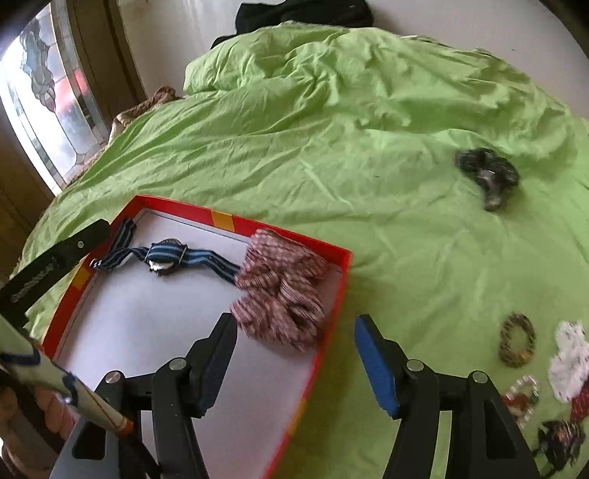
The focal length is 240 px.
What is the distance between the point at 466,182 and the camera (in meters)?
0.262

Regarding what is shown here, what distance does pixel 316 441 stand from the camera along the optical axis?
0.387ft

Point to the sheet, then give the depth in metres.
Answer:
[337,144], 0.326 metres

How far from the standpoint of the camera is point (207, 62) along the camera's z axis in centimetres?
41.3

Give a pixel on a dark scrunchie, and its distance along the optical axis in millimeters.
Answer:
(488, 175), 213 millimeters

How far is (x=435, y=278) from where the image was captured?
7.32 inches

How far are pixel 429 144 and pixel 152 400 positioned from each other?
0.385m

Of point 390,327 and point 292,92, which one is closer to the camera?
point 390,327

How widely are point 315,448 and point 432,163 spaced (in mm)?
346

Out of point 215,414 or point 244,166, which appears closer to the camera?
point 215,414

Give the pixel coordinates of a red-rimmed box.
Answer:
(339, 282)

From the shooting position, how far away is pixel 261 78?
1.270 ft

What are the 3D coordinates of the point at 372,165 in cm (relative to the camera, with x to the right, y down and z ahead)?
(9.8, -9.5, 27.9)

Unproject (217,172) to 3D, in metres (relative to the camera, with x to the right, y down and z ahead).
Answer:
(-0.106, -0.094, 0.304)

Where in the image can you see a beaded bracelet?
(517, 339)

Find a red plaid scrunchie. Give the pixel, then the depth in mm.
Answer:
(285,295), 156 mm

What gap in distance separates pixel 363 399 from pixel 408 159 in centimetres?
28.4

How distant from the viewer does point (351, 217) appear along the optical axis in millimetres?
235

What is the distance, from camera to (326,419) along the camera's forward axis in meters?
0.128

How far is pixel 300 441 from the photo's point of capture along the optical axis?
0.119 meters

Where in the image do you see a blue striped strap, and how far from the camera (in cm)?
[167, 255], 20.3 cm

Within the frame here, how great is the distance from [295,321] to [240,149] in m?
0.276

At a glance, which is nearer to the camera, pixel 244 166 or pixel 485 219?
pixel 485 219
